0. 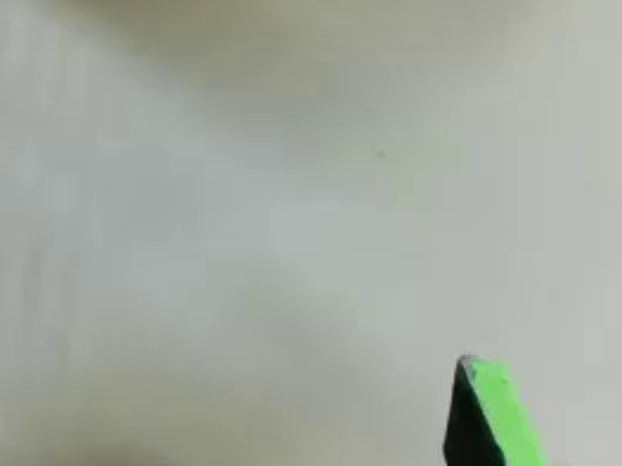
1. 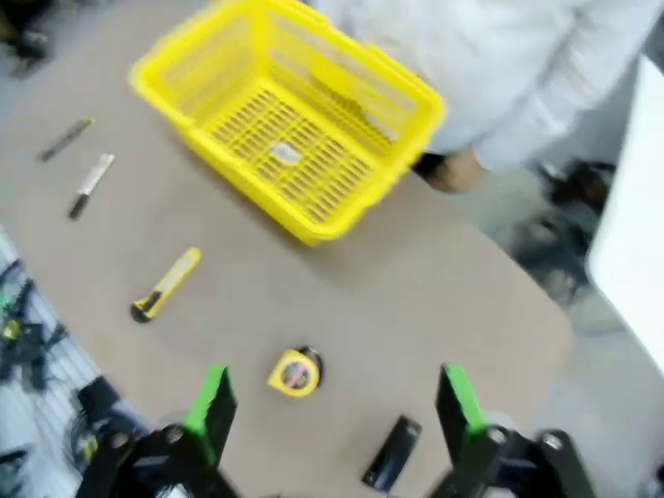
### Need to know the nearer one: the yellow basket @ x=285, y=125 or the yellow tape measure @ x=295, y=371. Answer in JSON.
{"estimate": "yellow tape measure"}

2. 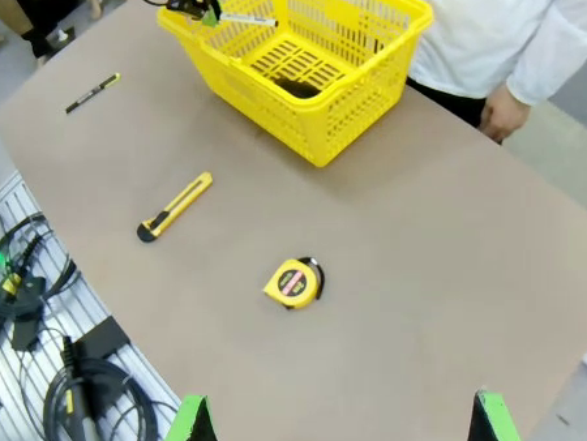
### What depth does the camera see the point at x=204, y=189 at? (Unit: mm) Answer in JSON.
{"estimate_mm": 723}

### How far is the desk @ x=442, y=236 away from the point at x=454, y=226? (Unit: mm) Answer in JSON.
{"estimate_mm": 24}

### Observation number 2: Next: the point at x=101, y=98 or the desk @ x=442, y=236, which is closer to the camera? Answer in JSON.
{"estimate": "desk @ x=442, y=236"}

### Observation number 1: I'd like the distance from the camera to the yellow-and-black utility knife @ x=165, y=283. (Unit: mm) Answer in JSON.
{"estimate_mm": 524}

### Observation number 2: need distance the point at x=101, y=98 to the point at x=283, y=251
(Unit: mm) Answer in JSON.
{"estimate_mm": 518}

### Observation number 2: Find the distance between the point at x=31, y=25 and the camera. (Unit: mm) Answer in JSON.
{"estimate_mm": 2210}

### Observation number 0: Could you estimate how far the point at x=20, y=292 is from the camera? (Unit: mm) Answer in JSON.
{"estimate_mm": 239}

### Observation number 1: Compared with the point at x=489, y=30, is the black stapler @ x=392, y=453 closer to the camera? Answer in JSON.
{"estimate": false}

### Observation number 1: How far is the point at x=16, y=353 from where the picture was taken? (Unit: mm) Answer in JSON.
{"estimate_mm": 562}

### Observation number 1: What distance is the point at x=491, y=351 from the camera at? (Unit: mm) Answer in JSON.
{"estimate_mm": 563}

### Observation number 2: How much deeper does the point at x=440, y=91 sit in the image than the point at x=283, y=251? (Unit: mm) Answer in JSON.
{"estimate_mm": 228}

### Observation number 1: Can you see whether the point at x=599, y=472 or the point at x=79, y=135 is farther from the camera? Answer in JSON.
{"estimate": "point at x=599, y=472"}

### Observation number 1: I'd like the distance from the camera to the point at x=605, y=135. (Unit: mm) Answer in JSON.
{"estimate_mm": 1592}

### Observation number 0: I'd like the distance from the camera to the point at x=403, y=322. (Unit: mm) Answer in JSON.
{"estimate_mm": 268}

